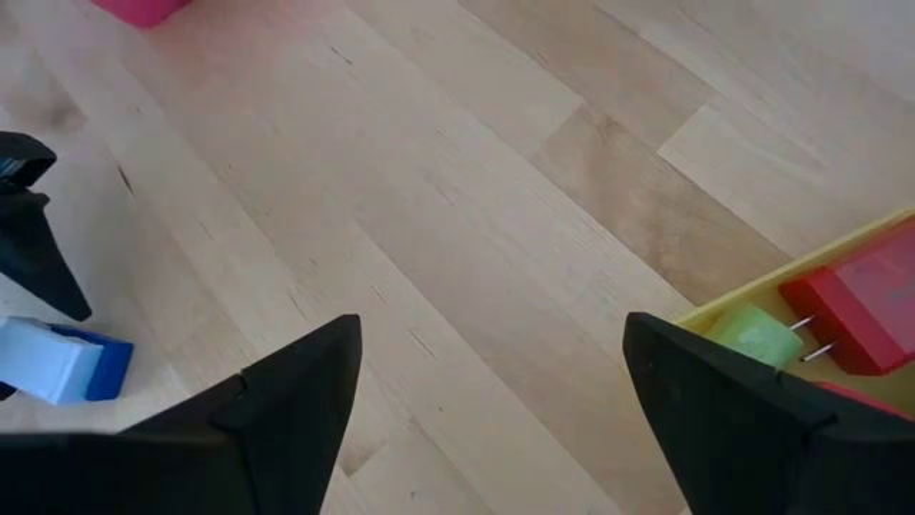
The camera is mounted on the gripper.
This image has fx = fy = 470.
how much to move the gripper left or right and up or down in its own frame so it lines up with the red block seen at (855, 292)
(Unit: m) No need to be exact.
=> right: 0.15 meters / down: 0.02 meters
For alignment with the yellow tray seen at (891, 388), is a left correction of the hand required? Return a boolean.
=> false
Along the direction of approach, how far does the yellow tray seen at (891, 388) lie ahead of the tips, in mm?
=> about 70 millimeters
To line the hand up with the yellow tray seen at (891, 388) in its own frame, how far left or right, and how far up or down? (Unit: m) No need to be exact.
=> right: 0.18 meters / down: 0.07 meters
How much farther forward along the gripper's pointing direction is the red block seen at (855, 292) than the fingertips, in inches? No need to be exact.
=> about 3 inches
